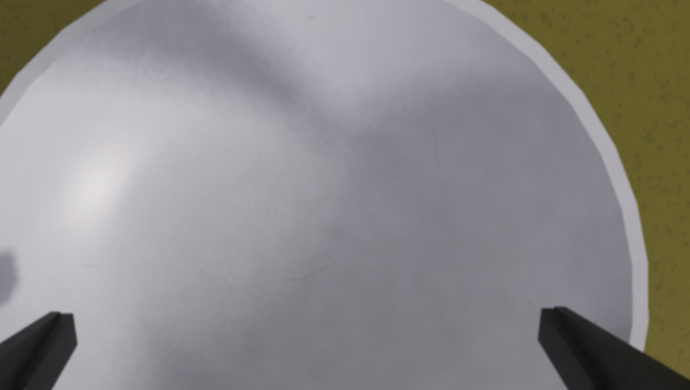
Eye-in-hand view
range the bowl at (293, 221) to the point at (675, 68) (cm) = 9.8
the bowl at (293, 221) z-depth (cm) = 15.7
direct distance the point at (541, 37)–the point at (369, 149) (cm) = 4.9
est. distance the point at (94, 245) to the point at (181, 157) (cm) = 2.8
